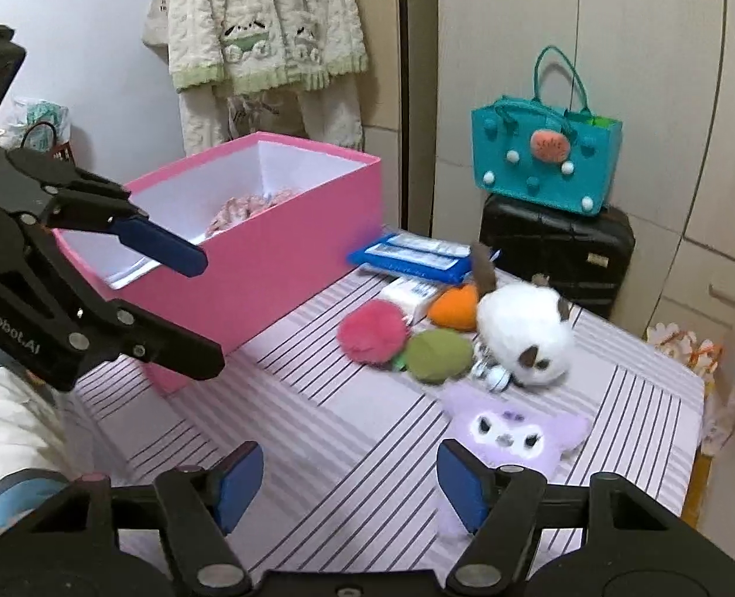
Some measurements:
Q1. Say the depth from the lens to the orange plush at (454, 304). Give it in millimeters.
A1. 358 millimetres

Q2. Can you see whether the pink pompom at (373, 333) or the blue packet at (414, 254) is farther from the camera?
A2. the blue packet

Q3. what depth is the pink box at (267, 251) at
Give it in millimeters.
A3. 342 millimetres

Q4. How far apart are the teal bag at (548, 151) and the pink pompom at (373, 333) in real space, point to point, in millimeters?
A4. 659 millimetres

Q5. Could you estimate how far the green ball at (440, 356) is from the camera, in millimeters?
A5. 309 millimetres

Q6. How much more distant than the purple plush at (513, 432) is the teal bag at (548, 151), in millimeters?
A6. 532 millimetres

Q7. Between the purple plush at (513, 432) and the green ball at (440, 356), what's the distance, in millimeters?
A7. 84 millimetres

